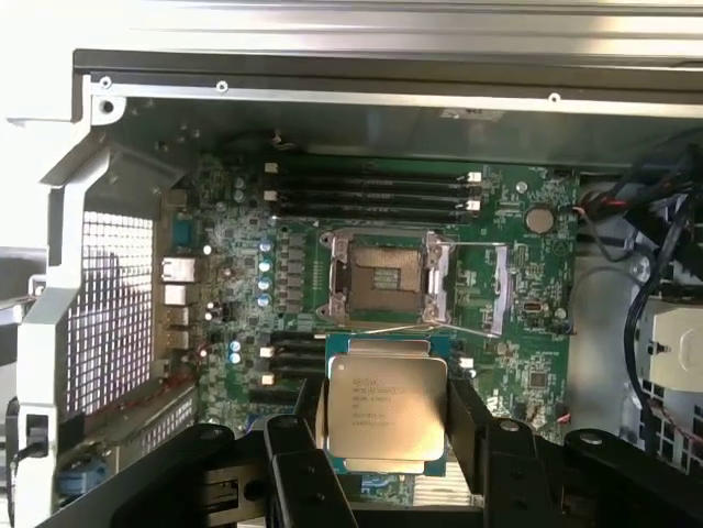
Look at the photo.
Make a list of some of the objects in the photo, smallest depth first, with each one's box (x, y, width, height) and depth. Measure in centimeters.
metal CPU socket: [327, 354, 120, 107]; 14.0 cm
black cable bundle: [581, 128, 122, 94]; 32.2 cm
black RAM slot: [265, 178, 204, 20]; 32.5 cm
black RAM slot: [279, 193, 182, 18]; 32.8 cm
black RAM slot: [282, 167, 185, 17]; 32.9 cm
black RAM slot: [269, 353, 55, 17]; 33.0 cm
black RAM slot: [271, 340, 54, 14]; 33.1 cm
black RAM slot: [276, 206, 189, 17]; 33.2 cm
black RAM slot: [271, 362, 53, 19]; 33.2 cm
black RAM slot: [270, 330, 55, 16]; 33.2 cm
metal CPU socket: [317, 228, 133, 96]; 33.3 cm
green computer motherboard: [165, 153, 414, 288]; 33.3 cm
black RAM slot: [248, 387, 51, 19]; 33.6 cm

